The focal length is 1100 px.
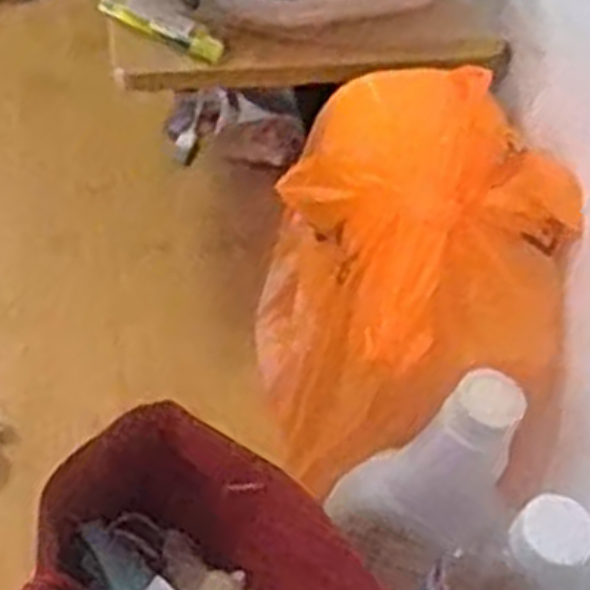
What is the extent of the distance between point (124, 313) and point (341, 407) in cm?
20.9

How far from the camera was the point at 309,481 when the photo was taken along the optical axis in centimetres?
64.7

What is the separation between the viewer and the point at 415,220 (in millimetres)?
515

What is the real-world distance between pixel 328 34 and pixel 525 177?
0.134 m

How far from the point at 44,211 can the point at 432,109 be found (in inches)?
14.00

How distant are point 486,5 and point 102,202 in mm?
319

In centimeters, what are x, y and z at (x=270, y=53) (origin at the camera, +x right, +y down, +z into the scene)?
(-1.4, -13.1, 60.6)

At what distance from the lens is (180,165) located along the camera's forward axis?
82.2 cm

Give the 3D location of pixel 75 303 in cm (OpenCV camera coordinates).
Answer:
(-15.0, 0.6, 74.4)

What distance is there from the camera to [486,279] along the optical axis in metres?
0.539

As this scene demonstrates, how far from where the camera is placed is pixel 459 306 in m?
0.537

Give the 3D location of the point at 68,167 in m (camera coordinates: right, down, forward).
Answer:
(-0.169, -0.095, 0.817)

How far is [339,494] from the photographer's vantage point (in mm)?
594

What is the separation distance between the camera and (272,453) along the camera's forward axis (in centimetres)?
66.7

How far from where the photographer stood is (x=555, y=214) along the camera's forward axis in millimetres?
555

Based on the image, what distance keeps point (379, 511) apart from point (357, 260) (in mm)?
131

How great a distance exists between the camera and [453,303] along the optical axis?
53.7 cm

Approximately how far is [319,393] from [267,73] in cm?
18.0
